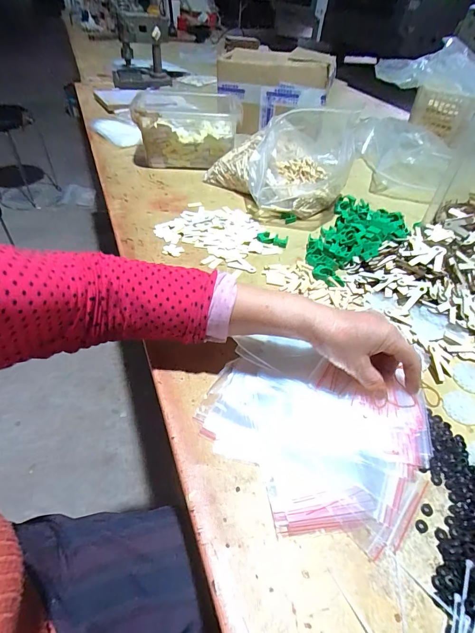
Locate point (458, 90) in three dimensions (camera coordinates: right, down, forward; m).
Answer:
(0.546, -0.559, 0.832)

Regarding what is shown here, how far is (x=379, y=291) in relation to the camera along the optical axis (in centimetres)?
50.2

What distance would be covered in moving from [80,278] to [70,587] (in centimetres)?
29.6

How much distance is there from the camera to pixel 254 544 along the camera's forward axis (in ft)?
0.907

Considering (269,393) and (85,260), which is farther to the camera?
(269,393)

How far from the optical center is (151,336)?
1.149 feet

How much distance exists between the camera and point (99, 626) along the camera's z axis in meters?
0.312

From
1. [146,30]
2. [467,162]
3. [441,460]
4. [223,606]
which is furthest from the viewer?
[146,30]

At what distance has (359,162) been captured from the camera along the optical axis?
2.957 ft

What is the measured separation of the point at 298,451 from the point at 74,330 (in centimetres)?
24.2

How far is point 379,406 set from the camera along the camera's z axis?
36.5 centimetres

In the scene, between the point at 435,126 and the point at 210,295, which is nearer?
the point at 210,295

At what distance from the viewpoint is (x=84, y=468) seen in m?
0.972

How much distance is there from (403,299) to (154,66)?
1.373 meters

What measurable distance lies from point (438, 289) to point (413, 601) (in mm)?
386

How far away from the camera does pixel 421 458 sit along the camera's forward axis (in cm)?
33.3

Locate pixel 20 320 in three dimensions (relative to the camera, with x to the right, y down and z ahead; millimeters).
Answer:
(-159, 3, 246)

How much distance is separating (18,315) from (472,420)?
0.454 metres

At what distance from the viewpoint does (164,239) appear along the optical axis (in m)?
0.573

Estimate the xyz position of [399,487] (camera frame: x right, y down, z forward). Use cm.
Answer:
(15.3, 16.1, 31.6)

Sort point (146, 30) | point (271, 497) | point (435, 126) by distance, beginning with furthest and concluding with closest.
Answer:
point (146, 30), point (435, 126), point (271, 497)

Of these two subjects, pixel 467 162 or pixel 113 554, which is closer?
pixel 113 554

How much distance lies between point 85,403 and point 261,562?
38.50 inches
